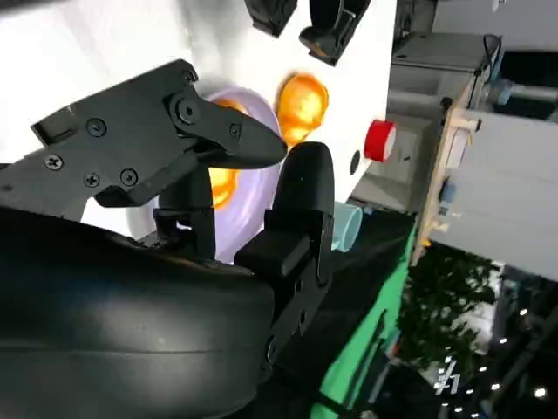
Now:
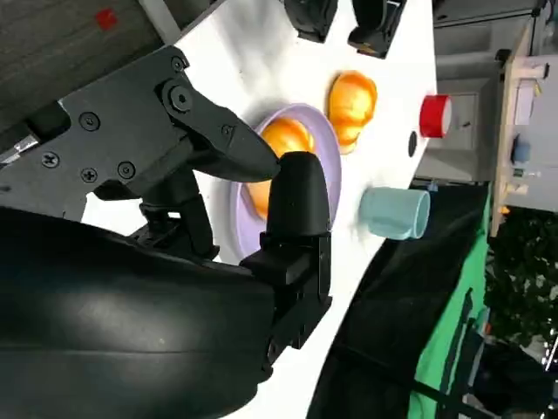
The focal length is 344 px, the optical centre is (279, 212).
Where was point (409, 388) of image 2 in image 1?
[313, 400]
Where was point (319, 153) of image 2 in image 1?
hidden
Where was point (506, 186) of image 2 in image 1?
[431, 221]
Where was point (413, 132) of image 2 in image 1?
[357, 151]
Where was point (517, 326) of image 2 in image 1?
[420, 351]
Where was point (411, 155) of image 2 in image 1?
[352, 173]
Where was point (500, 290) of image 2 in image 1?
[412, 316]
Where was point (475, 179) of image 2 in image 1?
[406, 209]
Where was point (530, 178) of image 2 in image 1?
[452, 218]
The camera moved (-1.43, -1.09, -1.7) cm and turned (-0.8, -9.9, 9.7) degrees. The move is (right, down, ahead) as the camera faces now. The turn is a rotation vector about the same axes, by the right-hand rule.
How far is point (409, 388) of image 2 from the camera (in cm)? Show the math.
In image 1: (313, 400)
Lens distortion: small
Without the rotation = (313, 400) rotated by (0.8, 9.9, -9.7) degrees = (406, 388)
Disparity in x = 406 - 409 = -3 px, too small to triangulate
Depth ~ 77.9 cm
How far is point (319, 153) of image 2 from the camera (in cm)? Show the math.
In image 1: hidden, so can't triangulate
Depth ~ 41.6 cm
